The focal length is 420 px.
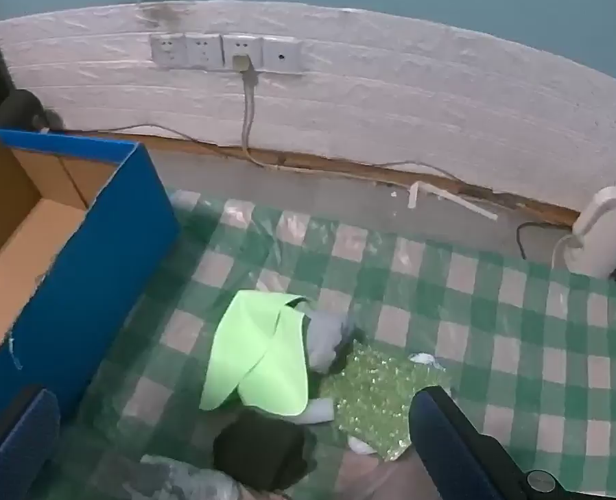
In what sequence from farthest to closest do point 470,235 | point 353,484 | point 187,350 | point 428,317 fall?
1. point 470,235
2. point 428,317
3. point 187,350
4. point 353,484

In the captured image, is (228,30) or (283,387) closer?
(283,387)

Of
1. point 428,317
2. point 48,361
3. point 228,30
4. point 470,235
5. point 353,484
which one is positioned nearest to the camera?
point 48,361

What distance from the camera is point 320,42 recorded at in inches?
30.34

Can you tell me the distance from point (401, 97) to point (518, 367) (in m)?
0.637

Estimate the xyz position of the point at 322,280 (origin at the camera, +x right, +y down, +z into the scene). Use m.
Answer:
(0.013, 0.028, 0.394)

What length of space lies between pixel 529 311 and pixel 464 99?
0.561 metres

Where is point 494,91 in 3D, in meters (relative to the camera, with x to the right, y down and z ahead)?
(0.393, -0.321, 0.766)

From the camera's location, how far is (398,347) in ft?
1.199

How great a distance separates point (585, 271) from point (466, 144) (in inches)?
16.21

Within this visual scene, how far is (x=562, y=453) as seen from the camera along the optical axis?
30.7cm

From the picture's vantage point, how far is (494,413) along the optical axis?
33.4 cm

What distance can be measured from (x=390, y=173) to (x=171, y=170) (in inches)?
21.11

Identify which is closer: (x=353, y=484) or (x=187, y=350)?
(x=353, y=484)

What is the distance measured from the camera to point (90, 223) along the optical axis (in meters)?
0.265

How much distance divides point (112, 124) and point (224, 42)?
16.92 inches

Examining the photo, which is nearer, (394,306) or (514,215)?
(394,306)

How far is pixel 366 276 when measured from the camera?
397 mm

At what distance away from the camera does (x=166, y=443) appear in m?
0.290

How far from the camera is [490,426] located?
12.85 inches

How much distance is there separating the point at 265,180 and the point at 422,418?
3.036 feet

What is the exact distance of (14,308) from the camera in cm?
35.0

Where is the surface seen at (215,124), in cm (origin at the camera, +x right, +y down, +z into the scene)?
(-21.6, -30.7, 98.0)
